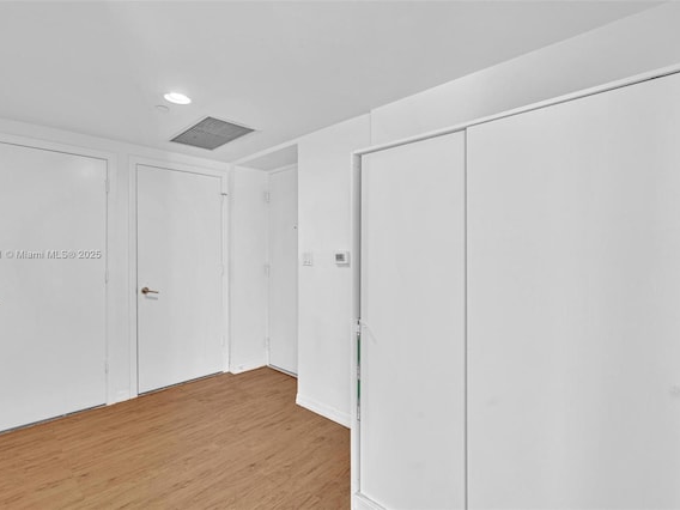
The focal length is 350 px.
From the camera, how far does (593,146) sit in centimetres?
117

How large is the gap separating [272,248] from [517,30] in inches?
127

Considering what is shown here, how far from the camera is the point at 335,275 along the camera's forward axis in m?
2.93

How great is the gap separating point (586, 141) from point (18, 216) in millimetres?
3739

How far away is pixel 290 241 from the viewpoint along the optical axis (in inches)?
157

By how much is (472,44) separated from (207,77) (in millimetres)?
1483

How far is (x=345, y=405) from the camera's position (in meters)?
2.89

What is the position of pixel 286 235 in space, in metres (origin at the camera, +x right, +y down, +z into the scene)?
(-0.63, -0.23, 4.03)

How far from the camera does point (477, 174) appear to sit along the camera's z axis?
1.44m

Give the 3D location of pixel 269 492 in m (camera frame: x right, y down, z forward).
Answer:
(-0.41, 1.40, 2.02)

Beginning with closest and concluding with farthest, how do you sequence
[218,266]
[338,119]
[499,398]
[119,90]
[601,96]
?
[601,96]
[499,398]
[119,90]
[338,119]
[218,266]

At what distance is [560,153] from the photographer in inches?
48.7

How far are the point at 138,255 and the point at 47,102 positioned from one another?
1.47 meters

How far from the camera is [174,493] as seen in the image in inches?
78.4

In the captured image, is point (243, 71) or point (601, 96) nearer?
point (601, 96)

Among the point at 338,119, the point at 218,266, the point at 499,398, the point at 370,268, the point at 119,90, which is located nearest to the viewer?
the point at 499,398

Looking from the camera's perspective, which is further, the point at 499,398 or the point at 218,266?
the point at 218,266

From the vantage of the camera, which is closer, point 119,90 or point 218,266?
point 119,90

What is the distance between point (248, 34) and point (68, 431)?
317 centimetres

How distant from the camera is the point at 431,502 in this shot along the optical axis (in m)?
1.58

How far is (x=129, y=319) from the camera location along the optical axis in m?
3.29

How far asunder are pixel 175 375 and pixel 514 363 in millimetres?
3408

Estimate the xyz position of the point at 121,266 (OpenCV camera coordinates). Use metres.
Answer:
(-2.10, 0.11, 3.25)
